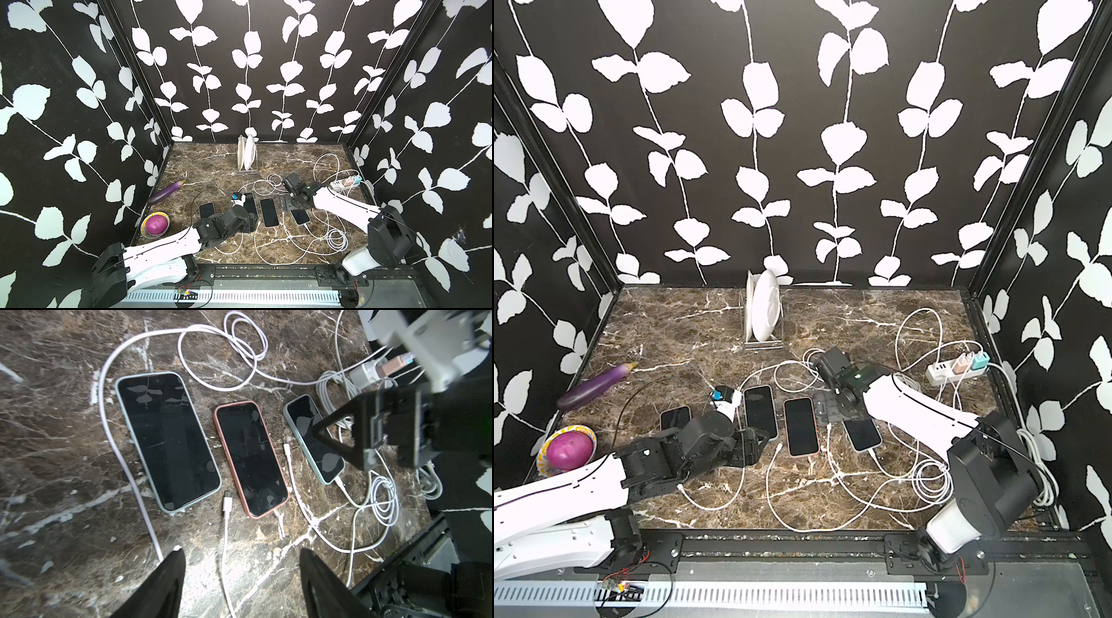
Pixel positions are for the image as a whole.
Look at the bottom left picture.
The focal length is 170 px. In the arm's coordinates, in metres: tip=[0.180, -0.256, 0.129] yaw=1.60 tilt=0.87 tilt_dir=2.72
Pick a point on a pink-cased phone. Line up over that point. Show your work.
Pink-cased phone: at (250, 458)
Spot straight below the gripper: (194, 535)
Gap right in the picture ≈ 0.069 m
Gap up in the picture ≈ 0.091 m
Picture right, in the arm's axes = (cos(yaw), sin(yaw)) = (cos(1.60), sin(1.60)) = (-0.029, 1.000)
Picture up, in the arm's axes = (-sin(yaw), cos(yaw)) = (-1.000, -0.029)
Move = gap right × picture right + gap up × picture up = 0.069 × (-0.029, 1.000) + 0.091 × (-1.000, -0.029) = (-0.093, 0.066) m
Goal = tip + move = (0.180, -0.256) + (-0.093, 0.066) = (0.087, -0.190) m
Distance to move = √((-0.093)² + 0.066²) = 0.114 m
Lined up to begin with (within 0.02 m)? 0.114 ≥ 0.02, so no
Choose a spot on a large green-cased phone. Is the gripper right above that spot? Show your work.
Large green-cased phone: at (168, 440)
Spot straight below the gripper: (194, 535)
Gap right in the picture ≈ -0.038 m
Gap up in the picture ≈ 0.097 m
Picture right, in the arm's axes = (cos(yaw), sin(yaw)) = (cos(1.60), sin(1.60)) = (-0.029, 1.000)
Picture up, in the arm's axes = (-sin(yaw), cos(yaw)) = (-1.000, -0.029)
Move = gap right × picture right + gap up × picture up = -0.038 × (-0.029, 1.000) + 0.097 × (-1.000, -0.029) = (-0.096, -0.041) m
Goal = tip + move = (0.180, -0.256) + (-0.096, -0.041) = (0.084, -0.297) m
Distance to move = √((-0.096)² + (-0.041)²) = 0.104 m
Lined up (within 0.02 m)? 0.104 ≥ 0.02, so no
